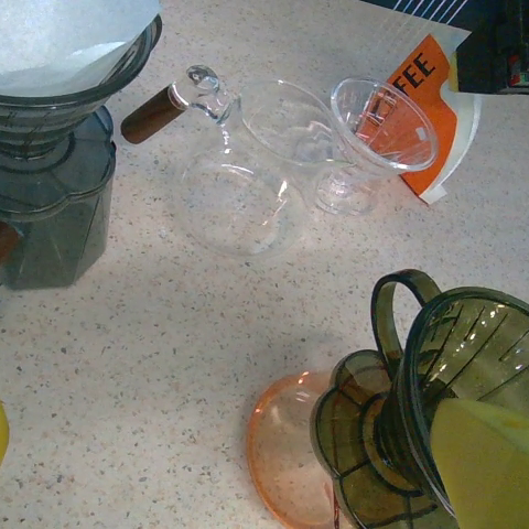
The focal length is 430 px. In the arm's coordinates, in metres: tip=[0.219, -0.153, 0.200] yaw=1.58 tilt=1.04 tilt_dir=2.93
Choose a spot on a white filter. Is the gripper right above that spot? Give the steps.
White filter: at (24, 39)
Where the gripper would land: (103, 475)
Gap right in the image ≈ -0.078 m
Gap up in the image ≈ 0.172 m
Image right, in the arm's axes = (cos(yaw), sin(yaw)) = (cos(1.58), sin(1.58)) = (-0.009, 1.000)
Image up, in the arm's axes = (-sin(yaw), cos(yaw)) = (-1.000, -0.009)
Move = gap right × image right + gap up × image up = -0.078 × (-0.009, 1.000) + 0.172 × (-1.000, -0.009) = (-0.171, -0.080) m
New position = tip + move = (0.219, -0.153) + (-0.171, -0.080) = (0.048, -0.233) m
Length of the move = √((-0.171)² + (-0.080)²) = 0.189 m
Lined up (within 0.02 m)? 0.189 ≥ 0.02, so no
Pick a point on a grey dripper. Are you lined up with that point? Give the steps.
Grey dripper: at (24, 143)
Where the gripper would land: (103, 475)
Gap right in the image ≈ -0.068 m
Gap up in the image ≈ 0.125 m
Image right, in the arm's axes = (cos(yaw), sin(yaw)) = (cos(1.58), sin(1.58)) = (-0.009, 1.000)
Image up, in the arm's axes = (-sin(yaw), cos(yaw)) = (-1.000, -0.009)
Move = gap right × image right + gap up × image up = -0.068 × (-0.009, 1.000) + 0.125 × (-1.000, -0.009) = (-0.124, -0.069) m
New position = tip + move = (0.219, -0.153) + (-0.124, -0.069) = (0.095, -0.222) m
Length of the move = √((-0.124)² + (-0.069)²) = 0.142 m
Lined up (within 0.02 m)? 0.142 ≥ 0.02, so no
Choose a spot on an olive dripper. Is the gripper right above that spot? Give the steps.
Olive dripper: at (476, 386)
Where the gripper would land: (103, 475)
Gap right in the image ≈ 0.153 m
Gap up in the image ≈ 0.037 m
Image right, in the arm's axes = (cos(yaw), sin(yaw)) = (cos(1.58), sin(1.58)) = (-0.009, 1.000)
Image up, in the arm's axes = (-sin(yaw), cos(yaw)) = (-1.000, -0.009)
Move = gap right × image right + gap up × image up = 0.153 × (-0.009, 1.000) + 0.037 × (-1.000, -0.009) = (-0.038, 0.153) m
New position = tip + move = (0.219, -0.153) + (-0.038, 0.153) = (0.181, 0.000) m
Length of the move = √((-0.038)² + 0.153²) = 0.158 m
Lined up (within 0.02 m)? 0.158 ≥ 0.02, so no
